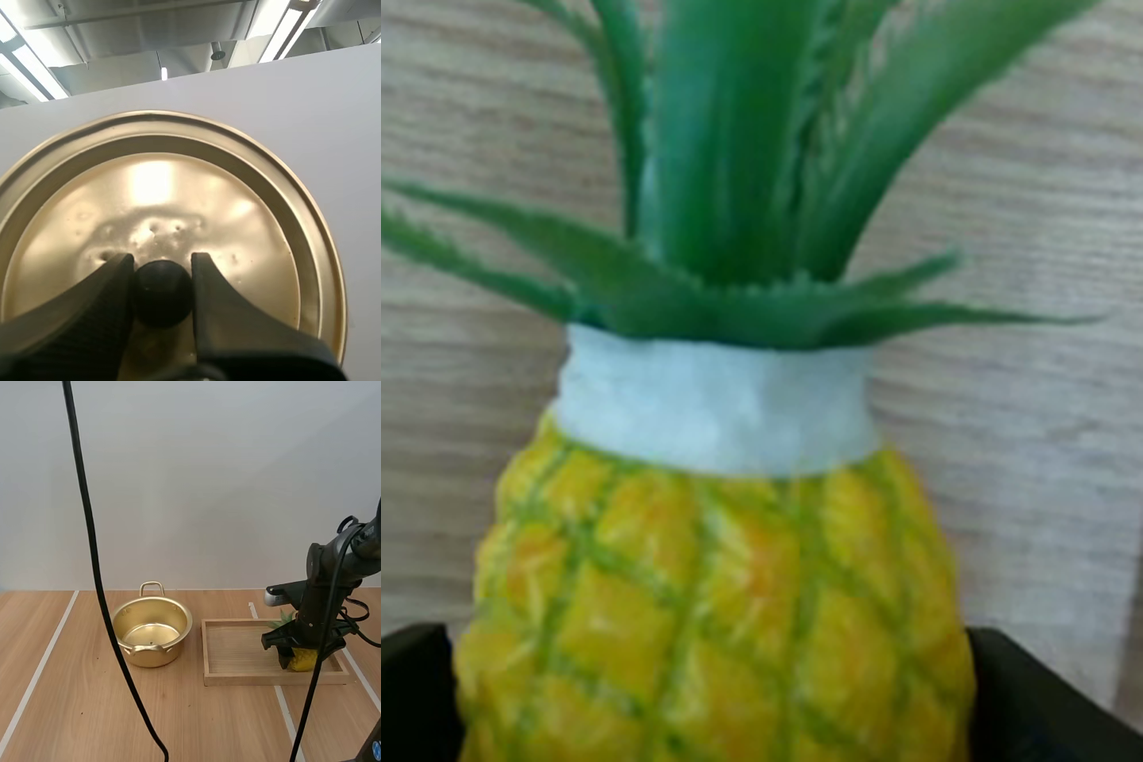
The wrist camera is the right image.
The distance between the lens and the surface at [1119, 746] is 3.0 in.
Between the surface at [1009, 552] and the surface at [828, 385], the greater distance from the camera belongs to the surface at [1009, 552].
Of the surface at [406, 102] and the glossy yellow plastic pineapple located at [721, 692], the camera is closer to the glossy yellow plastic pineapple located at [721, 692].
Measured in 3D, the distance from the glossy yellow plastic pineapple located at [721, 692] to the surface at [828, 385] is 1.1 in.
